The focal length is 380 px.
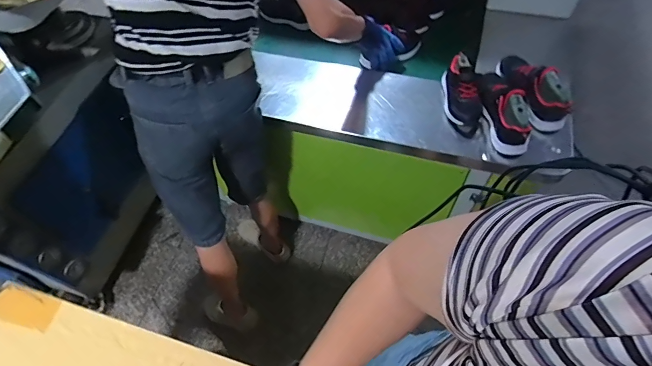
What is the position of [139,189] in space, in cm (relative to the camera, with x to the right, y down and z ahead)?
(-69.1, 2.3, 140.6)

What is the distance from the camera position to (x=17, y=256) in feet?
3.534

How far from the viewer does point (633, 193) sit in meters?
0.368

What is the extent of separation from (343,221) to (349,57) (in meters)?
0.589

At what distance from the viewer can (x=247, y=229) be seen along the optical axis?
1592mm

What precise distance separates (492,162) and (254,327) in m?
0.958

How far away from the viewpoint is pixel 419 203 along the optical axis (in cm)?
115.1

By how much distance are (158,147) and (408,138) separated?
0.589 meters

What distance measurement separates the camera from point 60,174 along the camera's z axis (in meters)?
1.214

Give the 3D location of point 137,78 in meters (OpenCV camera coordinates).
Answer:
(-0.375, -0.208, 0.755)

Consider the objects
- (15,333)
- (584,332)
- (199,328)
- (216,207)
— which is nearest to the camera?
(584,332)

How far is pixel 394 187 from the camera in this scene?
1.124 m

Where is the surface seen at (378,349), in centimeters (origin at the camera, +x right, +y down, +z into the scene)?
(6.1, 19.5, 44.5)

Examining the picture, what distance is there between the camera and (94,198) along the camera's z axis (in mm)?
1298

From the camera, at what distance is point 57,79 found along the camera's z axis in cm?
116.8

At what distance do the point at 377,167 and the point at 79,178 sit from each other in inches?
38.38

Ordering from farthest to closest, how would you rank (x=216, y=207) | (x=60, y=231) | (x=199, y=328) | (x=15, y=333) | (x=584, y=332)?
(x=199, y=328) → (x=60, y=231) → (x=216, y=207) → (x=15, y=333) → (x=584, y=332)

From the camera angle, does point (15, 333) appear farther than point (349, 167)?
No

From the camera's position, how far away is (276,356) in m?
1.318

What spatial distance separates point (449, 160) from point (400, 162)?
0.130 m

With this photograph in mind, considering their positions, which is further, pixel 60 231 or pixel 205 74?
pixel 60 231

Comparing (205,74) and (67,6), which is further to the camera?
(67,6)

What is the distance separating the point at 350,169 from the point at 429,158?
0.256m
